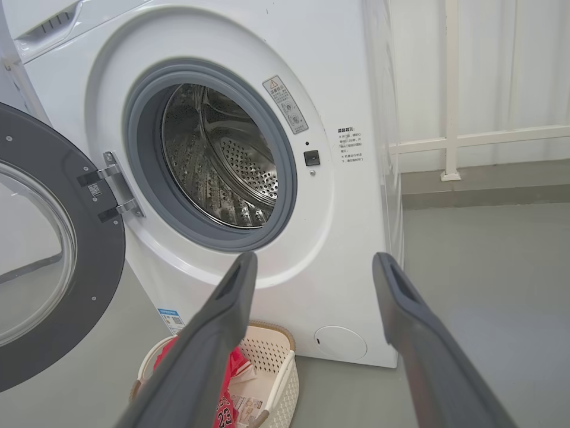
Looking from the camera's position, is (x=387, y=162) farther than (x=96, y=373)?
No

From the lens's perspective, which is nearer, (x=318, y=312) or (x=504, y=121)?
(x=318, y=312)

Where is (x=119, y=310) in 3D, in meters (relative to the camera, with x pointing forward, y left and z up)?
(0.976, 0.542, -0.317)

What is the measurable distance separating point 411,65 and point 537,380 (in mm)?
915

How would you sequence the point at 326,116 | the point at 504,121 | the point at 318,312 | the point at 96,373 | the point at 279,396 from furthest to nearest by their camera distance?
the point at 504,121
the point at 96,373
the point at 318,312
the point at 279,396
the point at 326,116

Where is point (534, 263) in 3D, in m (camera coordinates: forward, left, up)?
(0.700, -0.649, -0.130)

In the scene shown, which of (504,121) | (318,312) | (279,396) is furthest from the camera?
(504,121)

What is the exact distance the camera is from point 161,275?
0.642 meters

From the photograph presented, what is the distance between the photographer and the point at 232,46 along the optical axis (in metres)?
0.375

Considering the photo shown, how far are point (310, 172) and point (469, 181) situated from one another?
2.916ft

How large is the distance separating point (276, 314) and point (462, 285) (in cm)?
48.1

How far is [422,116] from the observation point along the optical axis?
0.991 m

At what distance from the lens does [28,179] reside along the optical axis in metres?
0.443

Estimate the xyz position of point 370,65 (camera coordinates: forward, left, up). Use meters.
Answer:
(0.323, -0.098, 0.170)

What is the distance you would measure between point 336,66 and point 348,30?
0.038 metres

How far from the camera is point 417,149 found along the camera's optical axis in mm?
990

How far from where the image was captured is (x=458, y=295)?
67.5cm

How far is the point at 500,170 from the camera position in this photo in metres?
1.052

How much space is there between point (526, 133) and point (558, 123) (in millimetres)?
113

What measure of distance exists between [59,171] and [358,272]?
19.79 inches

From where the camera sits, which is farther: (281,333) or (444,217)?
(444,217)

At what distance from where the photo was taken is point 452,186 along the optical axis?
101.3 centimetres

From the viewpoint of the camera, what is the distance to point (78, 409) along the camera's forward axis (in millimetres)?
657
